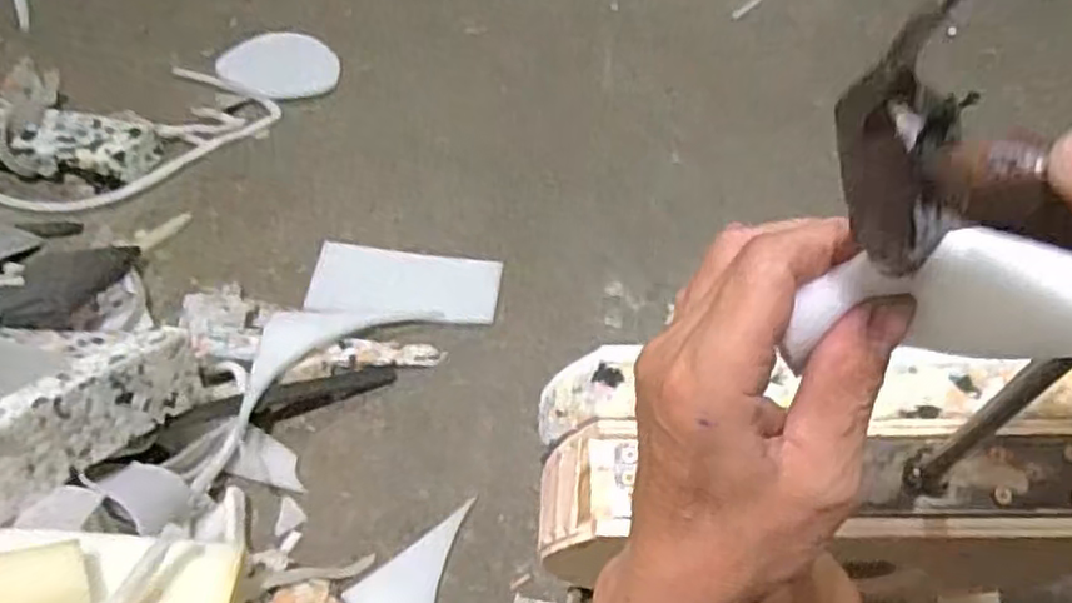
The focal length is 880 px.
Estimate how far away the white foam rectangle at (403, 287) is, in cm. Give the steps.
Endpoints: (312, 275), (498, 298)
True span ≈ 21.8 cm
Span in the image = √((498 - 312)² + (298 - 275)²) = 187 px
Depth = focal length · true span / span in the image = 880 · 21.8 / 187 = 102.6 cm
